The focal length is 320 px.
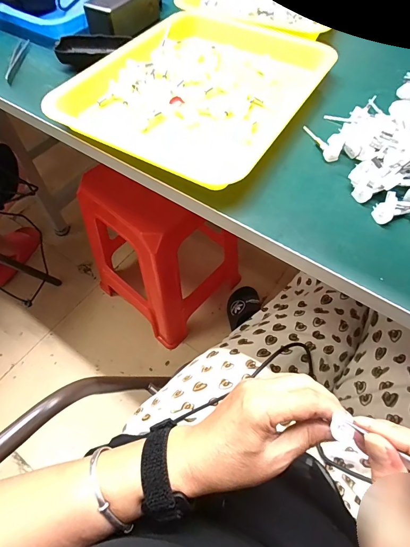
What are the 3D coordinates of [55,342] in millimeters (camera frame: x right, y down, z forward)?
(-474, 220, 1021)

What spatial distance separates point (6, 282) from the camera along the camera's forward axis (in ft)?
3.78

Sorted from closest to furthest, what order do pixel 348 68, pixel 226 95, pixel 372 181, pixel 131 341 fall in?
1. pixel 372 181
2. pixel 226 95
3. pixel 348 68
4. pixel 131 341

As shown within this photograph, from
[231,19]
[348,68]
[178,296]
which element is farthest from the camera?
[178,296]

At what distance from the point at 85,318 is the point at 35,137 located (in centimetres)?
79.5

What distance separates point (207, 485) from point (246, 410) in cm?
6.5

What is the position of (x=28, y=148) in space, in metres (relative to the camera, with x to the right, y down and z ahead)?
(-0.711, -0.505, 1.300)

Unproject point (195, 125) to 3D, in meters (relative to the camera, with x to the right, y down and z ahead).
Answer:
(-0.012, -0.183, 0.396)

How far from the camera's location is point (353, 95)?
0.45m

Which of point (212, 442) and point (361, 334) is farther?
point (361, 334)

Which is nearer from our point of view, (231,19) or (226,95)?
(226,95)

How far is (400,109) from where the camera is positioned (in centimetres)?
36.3

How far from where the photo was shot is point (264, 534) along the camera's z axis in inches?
11.31

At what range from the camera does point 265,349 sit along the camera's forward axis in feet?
1.49

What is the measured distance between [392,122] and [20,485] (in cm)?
50.6

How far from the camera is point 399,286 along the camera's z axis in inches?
11.08

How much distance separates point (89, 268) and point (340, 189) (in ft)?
3.30

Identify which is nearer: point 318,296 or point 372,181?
point 372,181

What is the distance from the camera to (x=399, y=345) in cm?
42.8

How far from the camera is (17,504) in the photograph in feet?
0.81

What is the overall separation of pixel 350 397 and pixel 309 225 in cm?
26.6

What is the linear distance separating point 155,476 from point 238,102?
1.379ft

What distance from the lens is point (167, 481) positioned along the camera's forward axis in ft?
0.80
